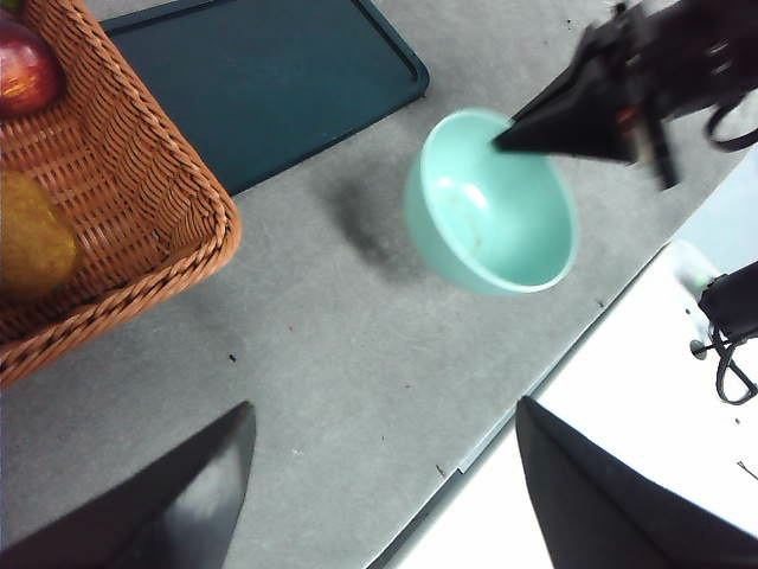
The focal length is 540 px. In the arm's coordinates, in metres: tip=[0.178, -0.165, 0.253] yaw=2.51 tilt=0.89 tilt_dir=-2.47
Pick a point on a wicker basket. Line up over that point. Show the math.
Wicker basket: at (154, 218)
Going straight down, the gripper lands at: (269, 512)
Offset right in the image ≈ -0.092 m
Offset up in the image ≈ 0.168 m
Image right, in the arm's axes = (cos(yaw), sin(yaw)) = (cos(2.51), sin(2.51)) = (-0.807, 0.590)
Image up, in the arm's axes = (-sin(yaw), cos(yaw)) = (-0.590, -0.807)
Move = offset right × image right + offset up × image up = -0.092 × (-0.807, 0.590) + 0.168 × (-0.590, -0.807) = (-0.025, -0.190) m
Target = tip + move = (0.178, -0.165) + (-0.025, -0.190) = (0.153, -0.355) m
Length of the move = √((-0.025)² + (-0.190)²) = 0.192 m
Already lined up (within 0.02 m)? 0.192 ≥ 0.02, so no
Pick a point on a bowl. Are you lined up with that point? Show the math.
Bowl: at (490, 218)
Going straight down, the gripper lands at: (269, 512)
Offset right in the image ≈ 0.140 m
Offset up in the image ≈ 0.204 m
Image right, in the arm's axes = (cos(yaw), sin(yaw)) = (cos(2.51), sin(2.51)) = (-0.807, 0.590)
Image up, in the arm's axes = (-sin(yaw), cos(yaw)) = (-0.590, -0.807)
Move = offset right × image right + offset up × image up = 0.140 × (-0.807, 0.590) + 0.204 × (-0.590, -0.807) = (-0.233, -0.082) m
Target = tip + move = (0.178, -0.165) + (-0.233, -0.082) = (-0.055, -0.247) m
Length of the move = √((-0.233)² + (-0.082)²) = 0.247 m
Lined up (within 0.02 m)? 0.247 ≥ 0.02, so no
